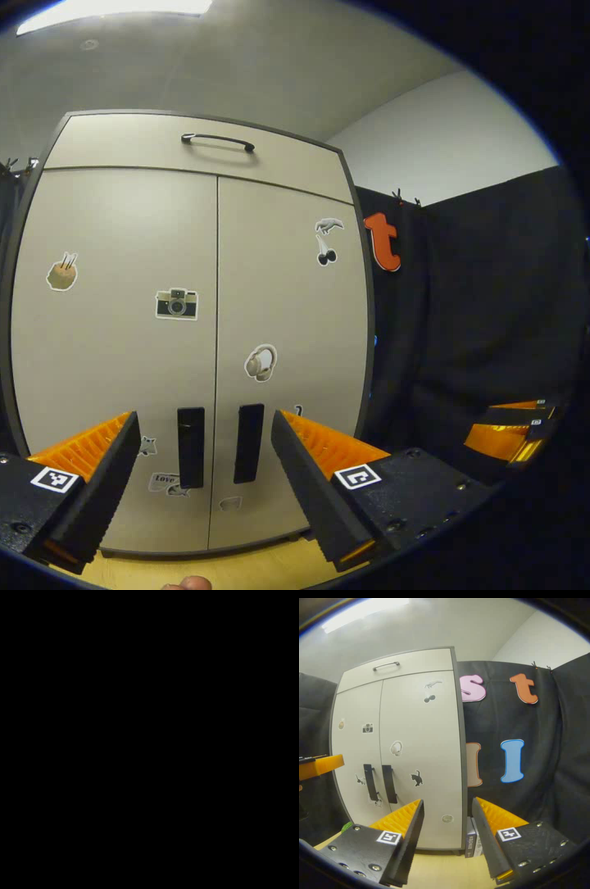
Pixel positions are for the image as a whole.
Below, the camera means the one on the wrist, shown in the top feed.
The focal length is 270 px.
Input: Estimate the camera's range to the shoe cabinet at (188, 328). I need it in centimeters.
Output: 27.8
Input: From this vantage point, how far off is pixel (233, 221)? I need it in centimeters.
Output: 33.0
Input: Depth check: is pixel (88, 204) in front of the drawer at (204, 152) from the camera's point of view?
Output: Yes
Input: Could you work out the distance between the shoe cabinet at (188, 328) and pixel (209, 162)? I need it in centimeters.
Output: 27.6
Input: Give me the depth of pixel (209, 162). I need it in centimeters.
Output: 33.1
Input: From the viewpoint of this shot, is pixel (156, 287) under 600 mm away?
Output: Yes
